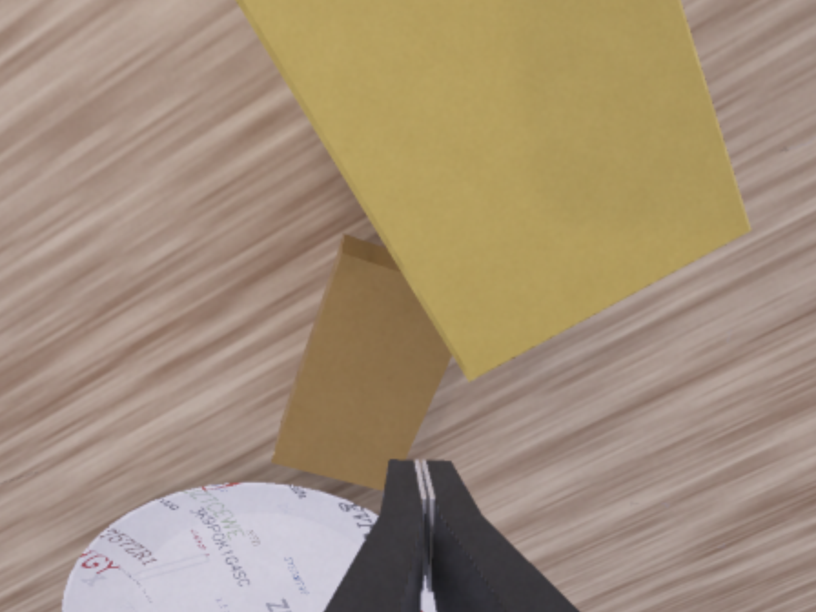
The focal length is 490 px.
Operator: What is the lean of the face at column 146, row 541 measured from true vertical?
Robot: roughly 68°
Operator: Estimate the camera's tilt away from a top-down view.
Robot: roughly 22°
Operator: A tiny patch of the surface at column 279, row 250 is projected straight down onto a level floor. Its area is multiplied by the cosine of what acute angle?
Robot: roughly 0°
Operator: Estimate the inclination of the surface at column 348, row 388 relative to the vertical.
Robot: roughly 90°
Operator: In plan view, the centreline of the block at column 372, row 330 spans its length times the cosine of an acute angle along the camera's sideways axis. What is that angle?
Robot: roughly 69°
